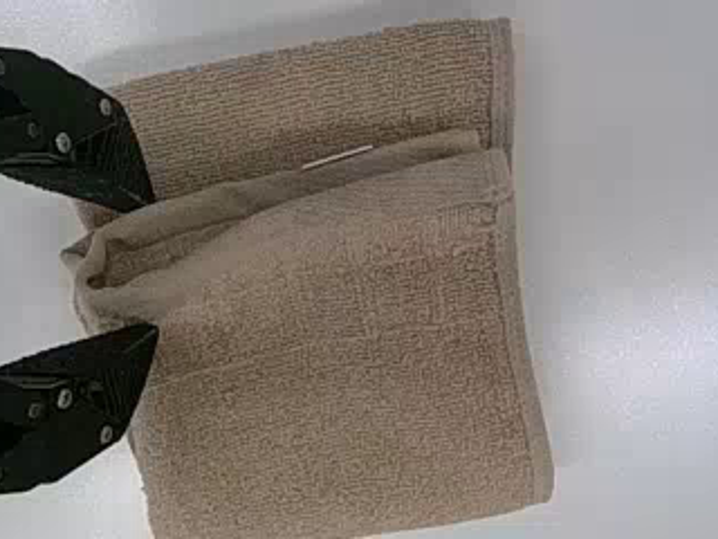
Depth estimate for the brown towel at 346,416, please. Use centimeters. 21.7cm.
What's the 3D distance the brown towel at 346,416 to the point at 492,239 in centimeters? Roughly 10.0cm in a straight line.
What distance separates the point at 3,223 from the camera in centimeters? 22.4cm, roughly.
Give me the range from the camera to the point at 492,239. Use centimeters. Looks like 21.0cm.
Give me the direct distance from the point at 344,448 to the point at 425,268. Use centimeters. approx 8.8cm
